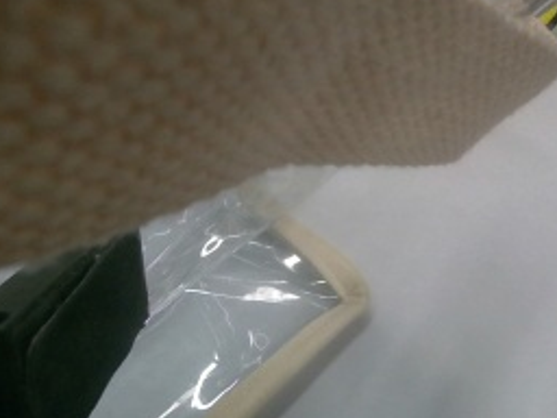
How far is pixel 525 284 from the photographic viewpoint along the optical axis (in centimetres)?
18.4

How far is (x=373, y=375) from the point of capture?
0.153 m

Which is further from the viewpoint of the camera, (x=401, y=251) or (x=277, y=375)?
(x=401, y=251)

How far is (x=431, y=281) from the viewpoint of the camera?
0.181 m

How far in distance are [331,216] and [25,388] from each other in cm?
15.4

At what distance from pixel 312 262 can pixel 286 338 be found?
3.0 centimetres

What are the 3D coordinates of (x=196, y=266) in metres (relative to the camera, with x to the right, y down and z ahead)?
(-0.029, 0.020, 0.170)

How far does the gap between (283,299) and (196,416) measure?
0.047 meters

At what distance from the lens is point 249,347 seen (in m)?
0.152

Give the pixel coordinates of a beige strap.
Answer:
(177, 72)

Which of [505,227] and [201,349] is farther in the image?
[505,227]

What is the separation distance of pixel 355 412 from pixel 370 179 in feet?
0.359

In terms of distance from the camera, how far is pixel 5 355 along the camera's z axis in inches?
2.20

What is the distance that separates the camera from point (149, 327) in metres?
0.154

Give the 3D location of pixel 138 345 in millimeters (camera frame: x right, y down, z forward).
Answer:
(-43, 42, 150)

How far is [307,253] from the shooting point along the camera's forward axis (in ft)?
0.570

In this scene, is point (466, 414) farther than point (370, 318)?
No

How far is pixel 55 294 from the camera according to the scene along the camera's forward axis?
65 millimetres
